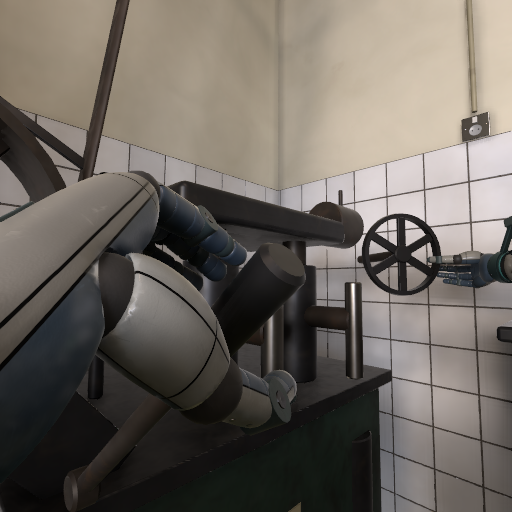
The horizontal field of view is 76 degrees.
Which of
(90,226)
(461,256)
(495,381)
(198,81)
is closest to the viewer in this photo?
(90,226)

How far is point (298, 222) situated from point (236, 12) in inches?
61.01

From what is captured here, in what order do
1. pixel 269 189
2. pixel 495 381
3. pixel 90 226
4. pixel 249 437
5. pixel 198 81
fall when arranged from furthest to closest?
pixel 269 189 > pixel 198 81 > pixel 495 381 > pixel 249 437 > pixel 90 226

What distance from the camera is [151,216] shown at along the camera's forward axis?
10.7 cm

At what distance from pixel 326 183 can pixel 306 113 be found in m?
0.427

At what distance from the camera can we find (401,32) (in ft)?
4.595

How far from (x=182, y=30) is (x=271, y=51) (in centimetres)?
62.4

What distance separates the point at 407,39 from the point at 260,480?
166.5 centimetres

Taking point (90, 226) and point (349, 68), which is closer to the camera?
point (90, 226)

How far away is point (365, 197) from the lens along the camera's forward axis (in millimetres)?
1461

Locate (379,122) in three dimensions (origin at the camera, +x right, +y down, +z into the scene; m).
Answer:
(0.548, -0.592, 1.444)

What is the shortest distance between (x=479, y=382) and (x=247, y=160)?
1357mm

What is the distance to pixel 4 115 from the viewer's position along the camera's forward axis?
19.01 inches

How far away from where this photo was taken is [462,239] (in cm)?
118.3

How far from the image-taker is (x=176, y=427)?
0.509m

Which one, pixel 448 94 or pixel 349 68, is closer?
pixel 448 94

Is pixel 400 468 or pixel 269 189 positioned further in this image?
pixel 269 189

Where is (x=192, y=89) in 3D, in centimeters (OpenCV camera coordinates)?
(-28.5, -74.7, 146.0)

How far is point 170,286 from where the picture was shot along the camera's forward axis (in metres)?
0.084

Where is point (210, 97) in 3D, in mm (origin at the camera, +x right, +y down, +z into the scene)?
(-214, -746, 1531)

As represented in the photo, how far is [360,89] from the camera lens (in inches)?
59.88

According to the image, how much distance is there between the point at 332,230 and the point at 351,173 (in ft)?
2.703

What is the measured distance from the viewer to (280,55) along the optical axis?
6.240 feet
